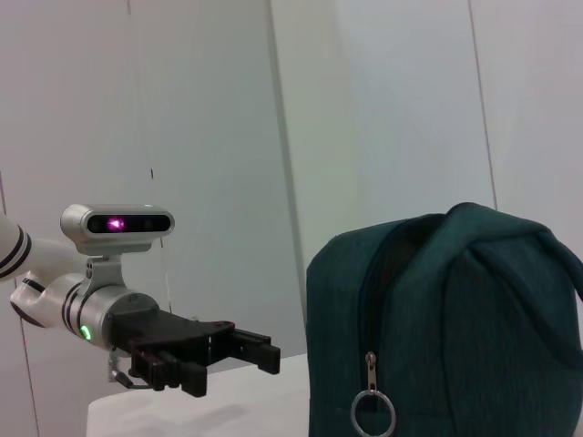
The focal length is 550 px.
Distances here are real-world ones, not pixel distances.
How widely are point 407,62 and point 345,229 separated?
0.42 m

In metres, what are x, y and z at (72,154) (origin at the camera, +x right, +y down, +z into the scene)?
(-0.570, -0.168, 1.407)

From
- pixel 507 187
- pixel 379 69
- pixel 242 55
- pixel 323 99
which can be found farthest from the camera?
pixel 242 55

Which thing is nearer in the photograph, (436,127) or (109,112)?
(436,127)

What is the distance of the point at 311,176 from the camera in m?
1.36

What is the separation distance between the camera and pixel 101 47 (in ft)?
4.65

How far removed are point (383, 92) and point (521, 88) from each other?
0.32 meters

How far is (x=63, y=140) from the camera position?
1401 millimetres

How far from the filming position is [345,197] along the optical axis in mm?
1203

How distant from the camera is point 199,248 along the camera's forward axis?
4.845 feet

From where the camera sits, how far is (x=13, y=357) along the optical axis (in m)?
1.39

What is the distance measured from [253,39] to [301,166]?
387 mm

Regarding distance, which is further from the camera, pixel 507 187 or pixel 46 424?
pixel 46 424

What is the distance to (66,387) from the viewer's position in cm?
141.6

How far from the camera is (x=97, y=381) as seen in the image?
1431mm

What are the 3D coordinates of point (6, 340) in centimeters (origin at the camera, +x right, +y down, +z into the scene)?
(-72.2, 29.7, 138.3)

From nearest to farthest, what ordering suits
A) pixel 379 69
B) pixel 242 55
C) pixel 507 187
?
pixel 507 187
pixel 379 69
pixel 242 55

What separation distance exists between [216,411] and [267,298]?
35.36 inches

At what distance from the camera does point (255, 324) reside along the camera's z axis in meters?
1.51

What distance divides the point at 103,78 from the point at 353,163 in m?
0.71

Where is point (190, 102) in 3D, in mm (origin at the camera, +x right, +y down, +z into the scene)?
(-283, -314, 1467)

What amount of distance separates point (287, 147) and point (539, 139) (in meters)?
0.86

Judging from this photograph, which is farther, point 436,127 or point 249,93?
point 249,93
